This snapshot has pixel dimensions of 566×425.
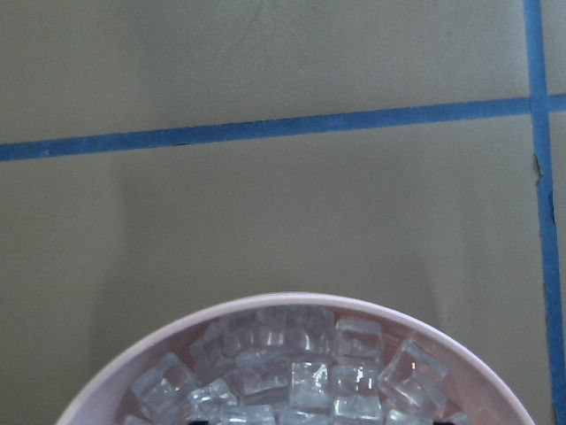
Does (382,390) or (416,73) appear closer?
(382,390)

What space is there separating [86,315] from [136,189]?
0.261ft

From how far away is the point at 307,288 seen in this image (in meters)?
0.242

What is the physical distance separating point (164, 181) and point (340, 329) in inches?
5.05

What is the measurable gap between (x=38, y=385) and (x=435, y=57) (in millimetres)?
303

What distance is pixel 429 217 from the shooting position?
0.243m

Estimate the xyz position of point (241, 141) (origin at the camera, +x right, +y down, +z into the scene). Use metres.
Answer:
(-0.025, -0.041, 0.239)

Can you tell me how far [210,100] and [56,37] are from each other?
0.095 m

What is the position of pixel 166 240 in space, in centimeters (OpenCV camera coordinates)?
(-6.9, 1.7, 23.9)

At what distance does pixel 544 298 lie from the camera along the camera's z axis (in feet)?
0.808

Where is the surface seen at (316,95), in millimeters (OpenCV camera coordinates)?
(19, -68, 239)

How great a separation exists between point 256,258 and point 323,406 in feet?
0.291

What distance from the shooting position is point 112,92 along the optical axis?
236mm

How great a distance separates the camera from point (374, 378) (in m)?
0.189

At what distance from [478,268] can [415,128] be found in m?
0.092

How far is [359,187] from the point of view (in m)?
0.241

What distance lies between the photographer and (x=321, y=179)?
241 millimetres

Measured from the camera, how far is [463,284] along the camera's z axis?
245 mm

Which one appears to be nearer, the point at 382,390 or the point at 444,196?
the point at 382,390

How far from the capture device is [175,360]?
0.198 meters

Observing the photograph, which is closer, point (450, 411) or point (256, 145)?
point (450, 411)
